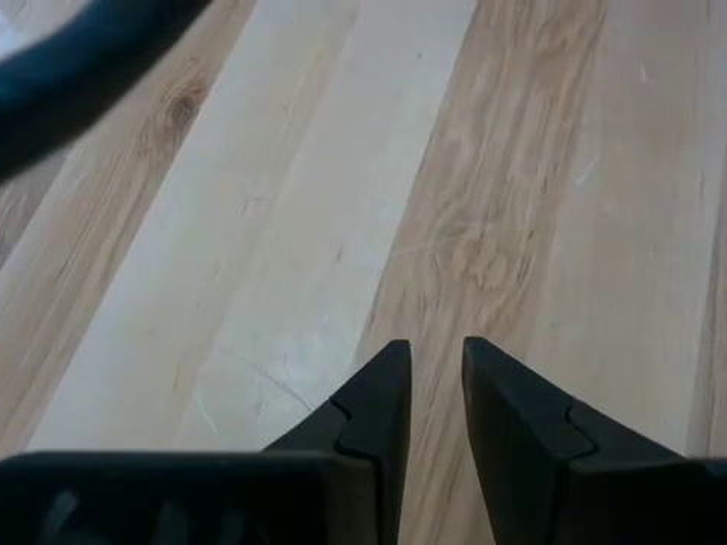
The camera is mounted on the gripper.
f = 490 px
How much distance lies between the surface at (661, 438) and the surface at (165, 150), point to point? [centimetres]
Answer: 18.4
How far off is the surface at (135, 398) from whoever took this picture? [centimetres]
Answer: 15.2
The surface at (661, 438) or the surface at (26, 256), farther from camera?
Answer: surface at (26, 256)
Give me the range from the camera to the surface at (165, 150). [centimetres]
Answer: 18.4
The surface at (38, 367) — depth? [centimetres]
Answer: 16.2
